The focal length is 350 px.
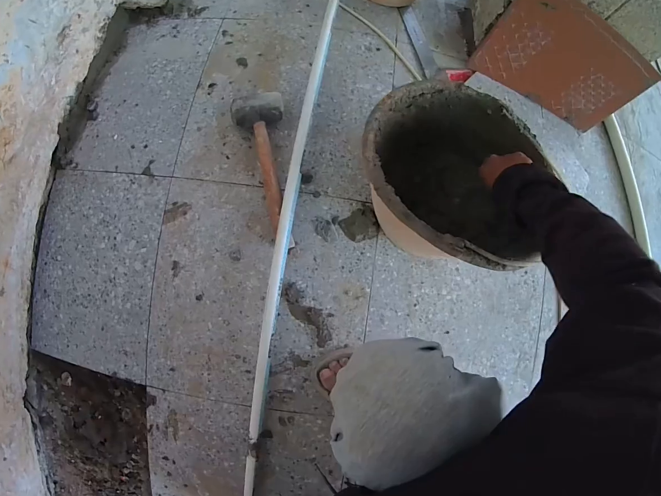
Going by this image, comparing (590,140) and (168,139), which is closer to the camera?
(168,139)

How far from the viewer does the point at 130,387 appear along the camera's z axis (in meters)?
0.571

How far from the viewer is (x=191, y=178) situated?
591 mm

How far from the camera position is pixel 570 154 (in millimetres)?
685

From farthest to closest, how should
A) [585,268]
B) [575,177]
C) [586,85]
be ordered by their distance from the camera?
[575,177] → [586,85] → [585,268]

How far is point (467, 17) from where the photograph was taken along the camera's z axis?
2.218 ft

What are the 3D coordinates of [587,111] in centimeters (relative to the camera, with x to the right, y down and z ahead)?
(62.6, -34.5, 62.3)

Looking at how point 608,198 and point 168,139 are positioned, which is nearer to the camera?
point 168,139

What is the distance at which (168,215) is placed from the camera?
578 mm

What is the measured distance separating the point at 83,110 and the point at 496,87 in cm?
91.8

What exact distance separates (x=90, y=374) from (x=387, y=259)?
0.651 metres

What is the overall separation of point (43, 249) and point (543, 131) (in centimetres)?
114.0

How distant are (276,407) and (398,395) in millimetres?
409

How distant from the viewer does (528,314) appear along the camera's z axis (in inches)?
25.29

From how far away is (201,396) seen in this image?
1.812 feet

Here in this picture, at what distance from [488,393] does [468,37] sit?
0.797 m

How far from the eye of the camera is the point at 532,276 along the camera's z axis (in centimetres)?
65.2

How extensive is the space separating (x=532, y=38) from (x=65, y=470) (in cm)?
141.3

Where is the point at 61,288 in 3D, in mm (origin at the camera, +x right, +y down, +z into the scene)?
(-540, 75, 532)

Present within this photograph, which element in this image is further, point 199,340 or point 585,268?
point 199,340

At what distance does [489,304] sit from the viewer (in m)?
0.635

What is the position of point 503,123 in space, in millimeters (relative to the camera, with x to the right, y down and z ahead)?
(261, -192, 452)

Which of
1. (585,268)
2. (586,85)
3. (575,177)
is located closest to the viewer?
(585,268)
